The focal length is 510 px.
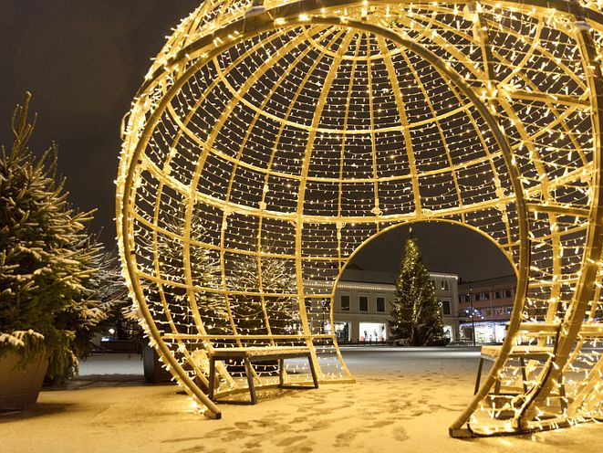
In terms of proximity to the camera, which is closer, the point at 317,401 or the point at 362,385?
the point at 317,401

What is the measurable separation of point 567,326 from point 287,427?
6.90 ft

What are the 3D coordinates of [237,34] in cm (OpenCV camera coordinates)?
(-47, -141, 375)

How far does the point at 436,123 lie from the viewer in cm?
697

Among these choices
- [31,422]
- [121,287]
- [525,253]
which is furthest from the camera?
[121,287]

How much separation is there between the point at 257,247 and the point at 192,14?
124 inches

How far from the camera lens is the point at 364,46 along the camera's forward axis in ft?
23.7

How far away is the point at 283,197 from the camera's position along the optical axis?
7354 mm

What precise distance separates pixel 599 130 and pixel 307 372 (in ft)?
22.5

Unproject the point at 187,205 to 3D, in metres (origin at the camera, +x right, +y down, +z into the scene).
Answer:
(-1.29, -0.24, 5.78)

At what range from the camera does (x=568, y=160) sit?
6.31 metres

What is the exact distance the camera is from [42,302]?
4.83 metres

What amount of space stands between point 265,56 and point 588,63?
3.93 meters

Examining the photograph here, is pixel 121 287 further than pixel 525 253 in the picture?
Yes

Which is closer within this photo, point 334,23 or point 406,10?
point 334,23

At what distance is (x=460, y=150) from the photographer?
705 centimetres

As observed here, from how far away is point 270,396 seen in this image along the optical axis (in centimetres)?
563

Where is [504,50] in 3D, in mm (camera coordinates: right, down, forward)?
(2789, -2418, 6983)

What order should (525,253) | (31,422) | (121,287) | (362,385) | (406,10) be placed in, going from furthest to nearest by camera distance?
(121,287) → (362,385) → (406,10) → (31,422) → (525,253)

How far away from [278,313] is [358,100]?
3.70m

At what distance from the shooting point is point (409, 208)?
7.13 metres

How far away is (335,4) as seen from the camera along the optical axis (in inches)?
134

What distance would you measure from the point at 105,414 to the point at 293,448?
223cm
